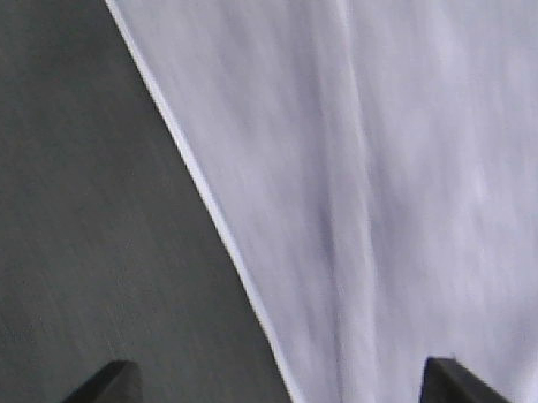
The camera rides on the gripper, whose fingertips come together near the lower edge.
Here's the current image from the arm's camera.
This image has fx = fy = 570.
lateral correction for the towel at 442,173 (mm; count left as positive): -89
approach-axis distance from fingertips to the towel at 442,173 (mm): 192
in-hand camera vertical offset from the gripper axis to the towel at 442,173 (mm; count down as positive): -5
